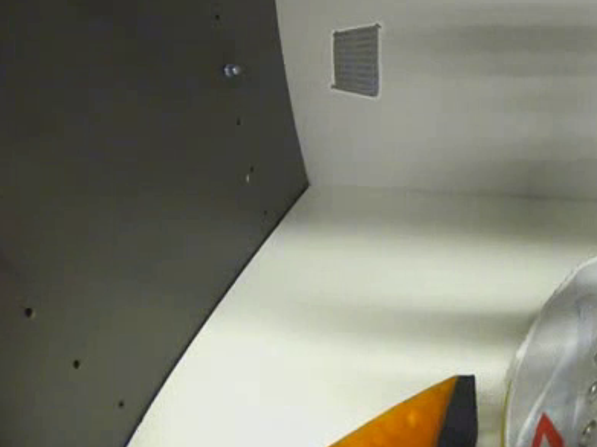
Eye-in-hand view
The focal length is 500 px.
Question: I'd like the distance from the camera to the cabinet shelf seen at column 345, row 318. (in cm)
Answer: ~24.6 cm

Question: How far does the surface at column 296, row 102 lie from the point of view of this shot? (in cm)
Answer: ~31.5 cm

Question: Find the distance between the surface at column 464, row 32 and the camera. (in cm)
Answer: ~23.3 cm

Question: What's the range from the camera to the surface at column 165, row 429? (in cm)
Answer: ~20.7 cm

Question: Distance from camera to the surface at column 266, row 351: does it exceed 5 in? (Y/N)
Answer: Y

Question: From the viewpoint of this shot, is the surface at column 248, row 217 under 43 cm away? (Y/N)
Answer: Y

